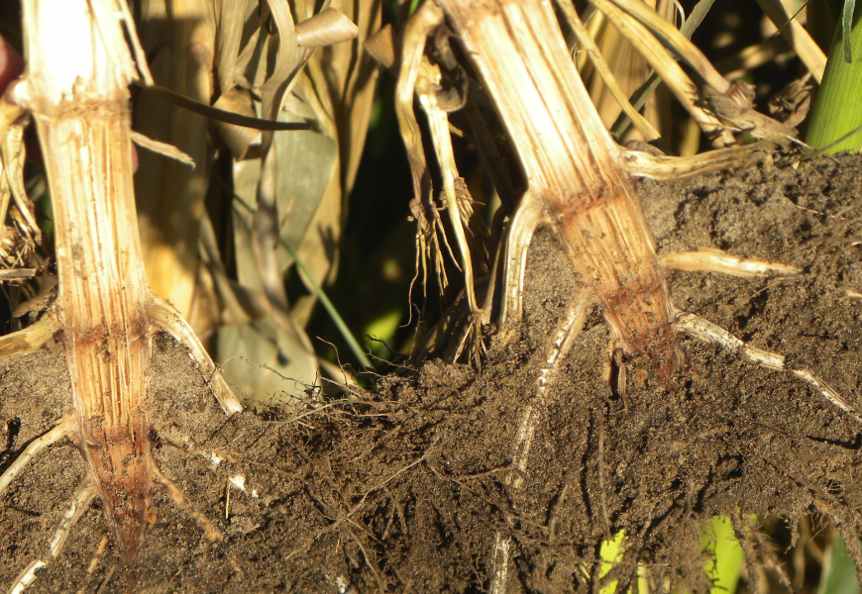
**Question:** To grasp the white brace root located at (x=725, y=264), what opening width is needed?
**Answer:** 0.5cm.

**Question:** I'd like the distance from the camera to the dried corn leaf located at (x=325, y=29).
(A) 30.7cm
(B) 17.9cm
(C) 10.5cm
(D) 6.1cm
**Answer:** (B) 17.9cm

